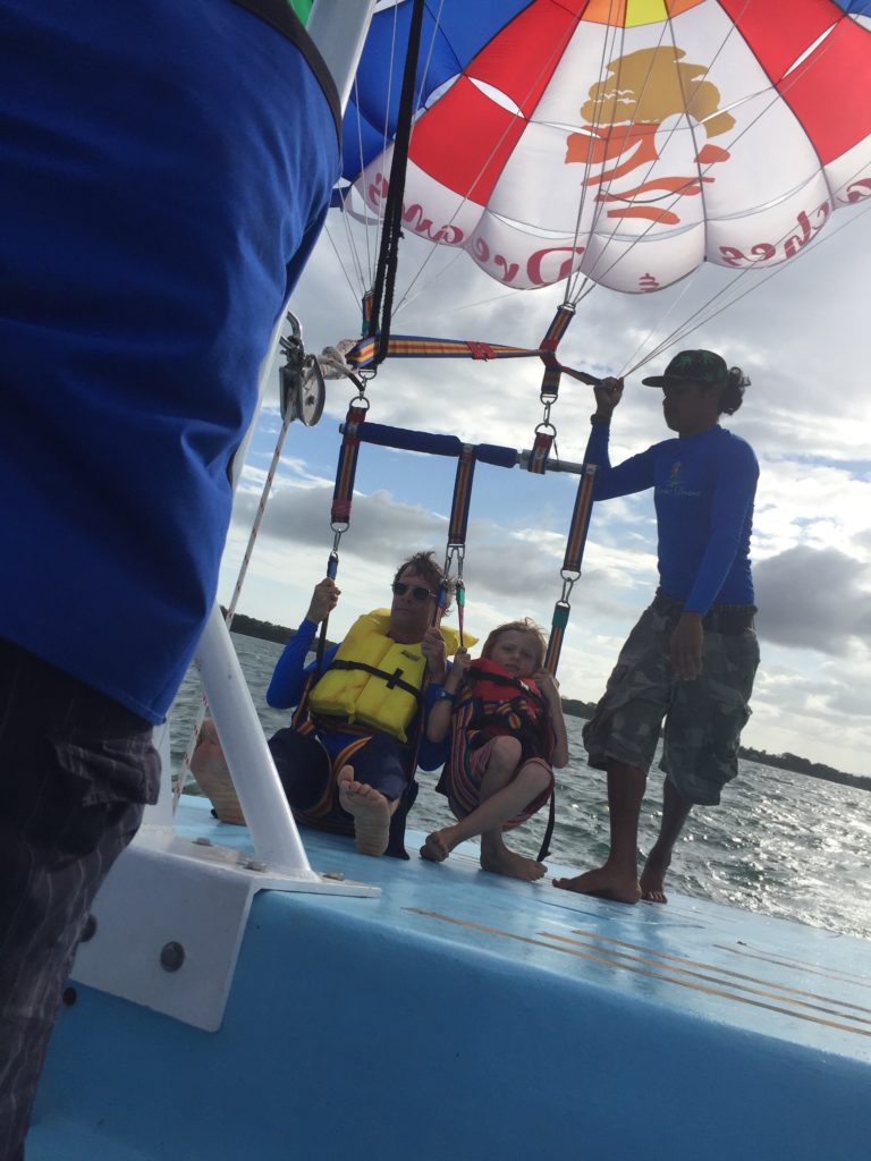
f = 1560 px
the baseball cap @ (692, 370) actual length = 0.27 m
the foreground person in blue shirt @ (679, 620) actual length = 1.66 m
